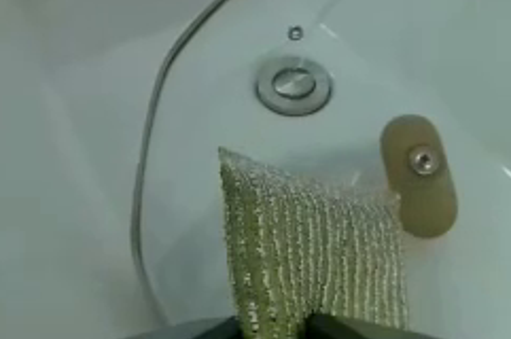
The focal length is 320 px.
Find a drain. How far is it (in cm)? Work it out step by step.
Location: (289, 85)
Opposite edges: (255, 85), (331, 85)
Span in pixels = 331 - 255 = 76 px
Actual span: about 6.4 cm
Depth = focal length * actual span / span in pixels = 320 * 6.4 / 76 = 26.9 cm
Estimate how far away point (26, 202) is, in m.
0.184
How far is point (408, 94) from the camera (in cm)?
24.4
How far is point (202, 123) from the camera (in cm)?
23.9
